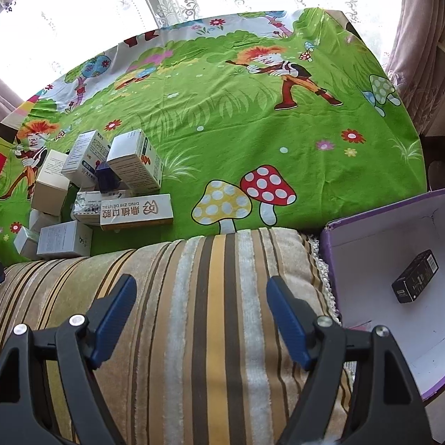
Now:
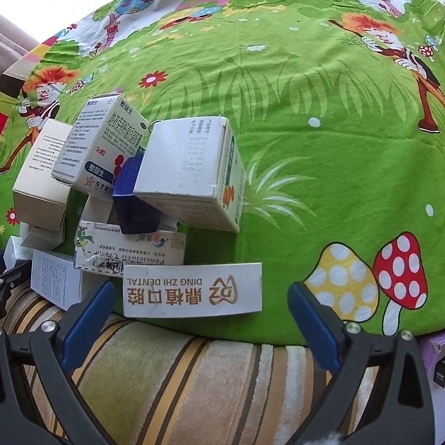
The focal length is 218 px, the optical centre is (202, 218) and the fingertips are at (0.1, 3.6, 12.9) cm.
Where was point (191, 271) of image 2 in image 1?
[133, 199]
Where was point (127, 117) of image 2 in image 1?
[101, 141]
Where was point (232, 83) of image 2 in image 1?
[157, 120]
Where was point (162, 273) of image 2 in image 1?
[119, 201]
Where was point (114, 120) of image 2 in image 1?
[95, 142]
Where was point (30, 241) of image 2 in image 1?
[37, 225]
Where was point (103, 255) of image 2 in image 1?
[90, 205]
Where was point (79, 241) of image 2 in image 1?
[77, 201]
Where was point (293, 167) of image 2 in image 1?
[188, 153]
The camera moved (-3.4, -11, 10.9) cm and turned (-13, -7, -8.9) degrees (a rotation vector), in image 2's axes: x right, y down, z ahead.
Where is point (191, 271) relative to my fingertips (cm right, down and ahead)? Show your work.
Same point in image 1: (133, 199)
Lens distortion: small
Without the rotation = (133, 199) rotated by (13, 7, 8.9) degrees = (166, 140)
Shift in y = 140 − 271 = -131 px
Pixels from centre = 140 − 218 = -78 px
Depth = (focal length × move down − pixels from centre × move ahead) ÷ shift = (218 × (-11) − (-78) × 10.9) ÷ (-131) = (-2398 − (-850.2)) ÷ (-131) = -1547.8 ÷ (-131) = 11.8 cm
Right of the camera = (x − centre x) × depth ÷ focal length = (191 − 202) × 11.8 ÷ 218 = -0.6 cm
Down from the camera = (y − centre y) × depth ÷ focal length = (271 − 218) × 11.8 ÷ 218 = 2.9 cm
Offset = (right, down, depth) − fingertips = (-0.6, 2.9, 11.8) − (0.1, 3.6, 12.9) = (-0.7, -0.7, -1.1) cm
Would closing now pinch that exact spot? yes
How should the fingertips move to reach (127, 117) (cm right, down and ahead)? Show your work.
Same point in image 1: (101, 141)
Lens distortion: too large to triangulate
Depth ≈ 13.2 cm
Right of the camera ≈ -5.2 cm
Down from the camera ≈ -6.9 cm
Offset = (right, down, depth) − fingertips = (-5.2, -6.9, 13.2) − (0.1, 3.6, 12.9) = (-5.3, -10.5, 0.3) cm
Would closing now pinch that exact spot? no
